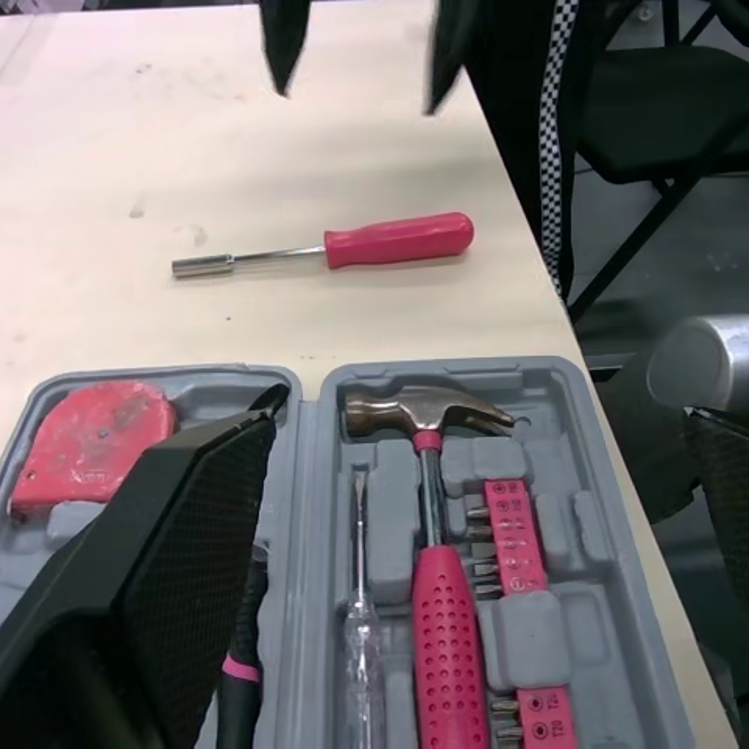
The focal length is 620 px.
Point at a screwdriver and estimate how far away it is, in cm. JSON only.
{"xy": [442, 234], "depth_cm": 34.6}
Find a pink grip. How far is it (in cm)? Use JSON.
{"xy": [445, 628], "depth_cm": 20.5}
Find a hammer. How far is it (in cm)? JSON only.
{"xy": [422, 412], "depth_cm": 26.5}
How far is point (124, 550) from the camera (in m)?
0.060
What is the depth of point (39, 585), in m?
0.058
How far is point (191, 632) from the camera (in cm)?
6.9
